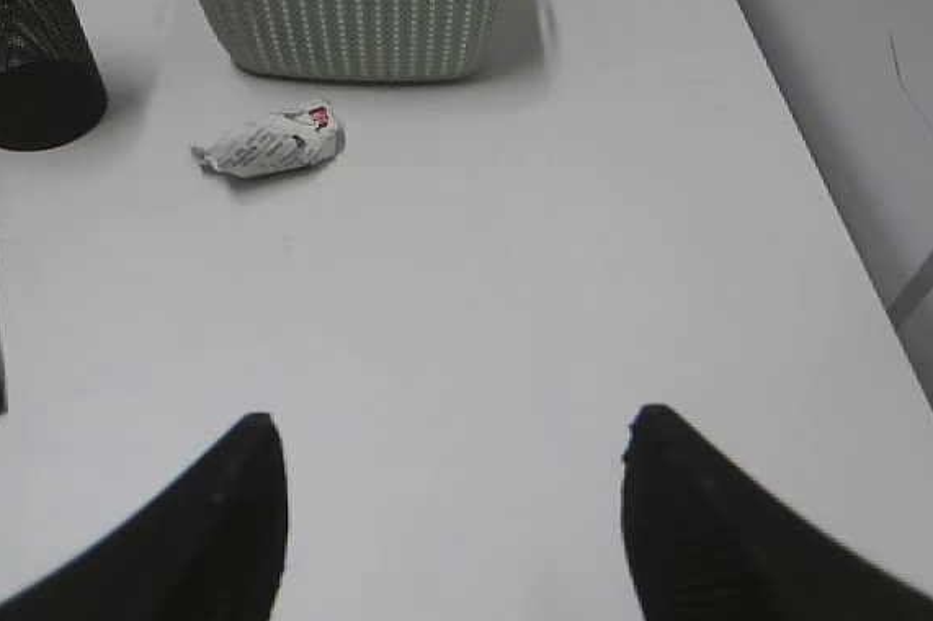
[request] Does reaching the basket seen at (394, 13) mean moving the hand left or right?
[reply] Left.
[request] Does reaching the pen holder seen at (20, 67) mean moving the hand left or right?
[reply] Left.
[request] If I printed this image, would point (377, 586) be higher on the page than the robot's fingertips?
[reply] No.
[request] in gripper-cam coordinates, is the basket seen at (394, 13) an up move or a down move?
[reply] Up.
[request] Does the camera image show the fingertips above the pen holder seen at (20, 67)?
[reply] No.
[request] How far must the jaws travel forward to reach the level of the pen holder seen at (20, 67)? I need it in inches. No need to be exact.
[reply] About 14 inches.
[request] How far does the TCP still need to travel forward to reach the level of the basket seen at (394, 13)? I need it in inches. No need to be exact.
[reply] About 16 inches.
